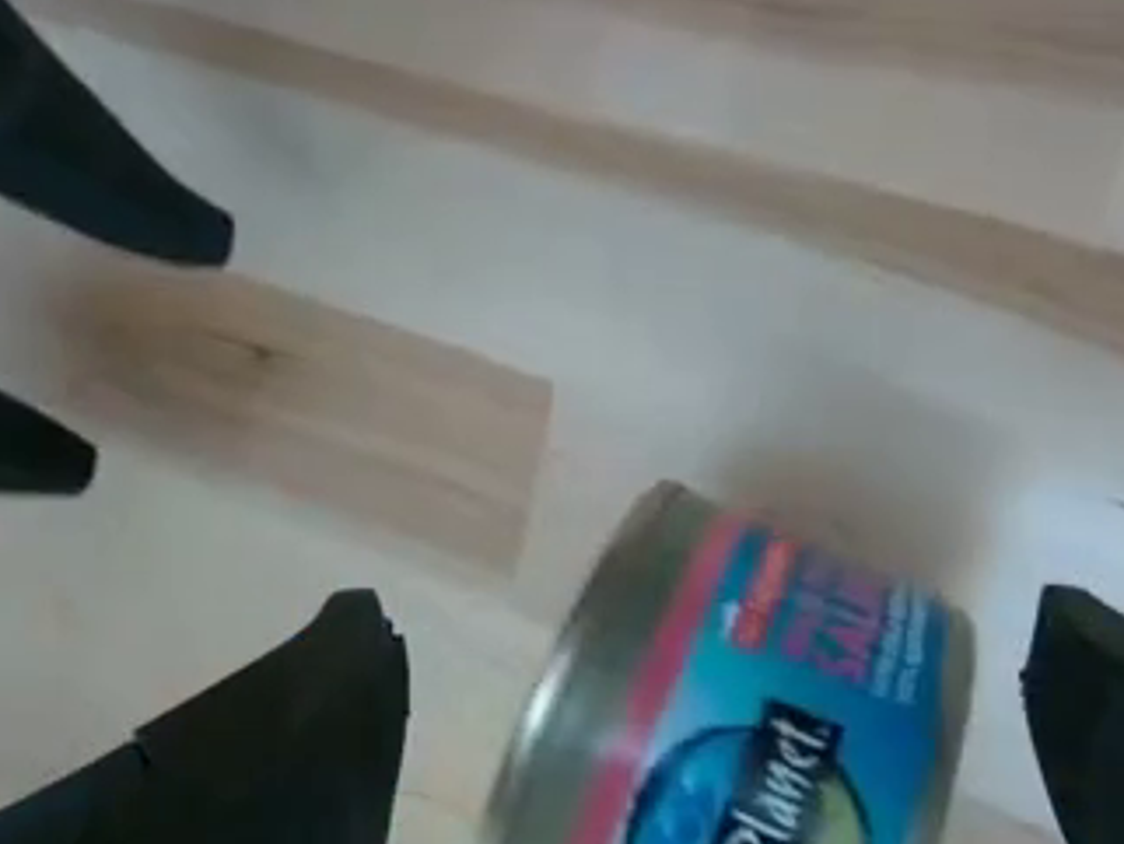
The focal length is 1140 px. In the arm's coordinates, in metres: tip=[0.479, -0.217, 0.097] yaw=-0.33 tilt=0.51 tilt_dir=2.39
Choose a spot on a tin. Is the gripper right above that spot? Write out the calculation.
Tin: at (702, 814)
Going straight down, the gripper lands at: (797, 591)
Gap right in the image: about -0.002 m
Gap up in the image: about -0.018 m
Image right, in the arm's axes = (cos(yaw), sin(yaw)) = (cos(-0.33), sin(-0.33)) = (0.946, -0.324)
Image up, in the arm's axes = (-sin(yaw), cos(yaw)) = (0.324, 0.946)
Move = gap right * image right + gap up * image up = -0.002 * (0.946, -0.324) + (-0.018) * (0.324, 0.946) = (-0.008, -0.016) m
Target = tip + move = (0.479, -0.217) + (-0.008, -0.016) = (0.471, -0.233) m
Distance to move = sqrt((-0.008)^2 + (-0.016)^2) = 0.018 m
Lined up (within 0.02 m)? 0.018 < 0.02, so yes
